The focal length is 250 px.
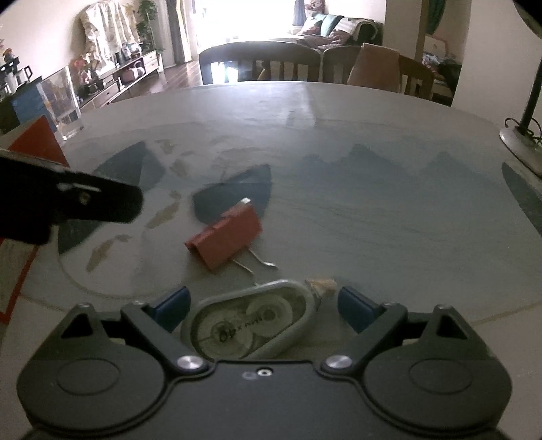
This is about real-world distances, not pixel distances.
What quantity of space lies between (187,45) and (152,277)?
16.742 feet

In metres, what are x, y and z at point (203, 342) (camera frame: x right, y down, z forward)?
(-0.033, 0.058, 0.120)

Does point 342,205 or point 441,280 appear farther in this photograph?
point 342,205

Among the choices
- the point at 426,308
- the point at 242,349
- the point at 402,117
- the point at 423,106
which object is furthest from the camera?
the point at 423,106

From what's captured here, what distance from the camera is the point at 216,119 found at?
13.11 inches

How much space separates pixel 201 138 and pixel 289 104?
15.6 cm

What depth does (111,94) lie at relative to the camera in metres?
2.345

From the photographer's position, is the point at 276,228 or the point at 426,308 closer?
the point at 426,308

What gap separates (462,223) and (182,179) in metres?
0.290

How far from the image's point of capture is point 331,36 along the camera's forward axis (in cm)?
145.1

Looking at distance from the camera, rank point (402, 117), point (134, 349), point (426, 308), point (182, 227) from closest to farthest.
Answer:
point (134, 349), point (426, 308), point (182, 227), point (402, 117)

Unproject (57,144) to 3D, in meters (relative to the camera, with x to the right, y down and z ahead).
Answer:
(-0.250, -0.105, 0.212)

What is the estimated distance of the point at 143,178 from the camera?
0.831 ft

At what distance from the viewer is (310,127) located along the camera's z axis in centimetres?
30.5

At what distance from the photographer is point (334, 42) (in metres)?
1.394

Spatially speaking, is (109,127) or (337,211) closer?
(337,211)

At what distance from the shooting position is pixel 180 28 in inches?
126.65

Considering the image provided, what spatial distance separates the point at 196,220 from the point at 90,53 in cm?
348.0

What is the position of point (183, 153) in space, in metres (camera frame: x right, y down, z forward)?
(-0.097, -0.094, 0.278)

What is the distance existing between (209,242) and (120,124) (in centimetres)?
35.9

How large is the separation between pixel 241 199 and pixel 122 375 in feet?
0.618

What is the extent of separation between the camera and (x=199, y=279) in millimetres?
173

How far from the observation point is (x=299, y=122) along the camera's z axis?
31.5cm
